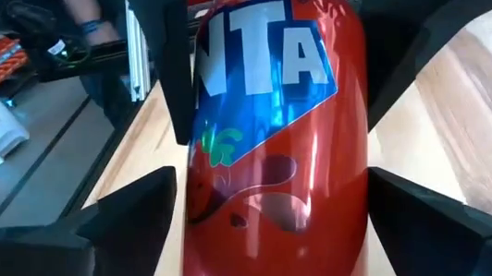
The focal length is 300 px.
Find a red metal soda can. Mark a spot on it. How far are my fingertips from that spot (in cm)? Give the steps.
Where the fingertips would meet: pixel (271, 180), depth ≈ 10.9 cm
Red metal soda can: pixel (276, 216), depth ≈ 8.1 cm
Forward = object depth - fingertip depth = 8.1 - 10.9 = -2.8 cm
Right of the fingertips ≈ -0.1 cm
Down from the fingertips ≈ 0.5 cm
Distance = √(forward² + right² + down²) = √((-2.8)² + (-0.1)² + 0.5²) = 2.8 cm
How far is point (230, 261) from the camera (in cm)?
8.5
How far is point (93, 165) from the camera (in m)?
0.336
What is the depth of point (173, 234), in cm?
23.9
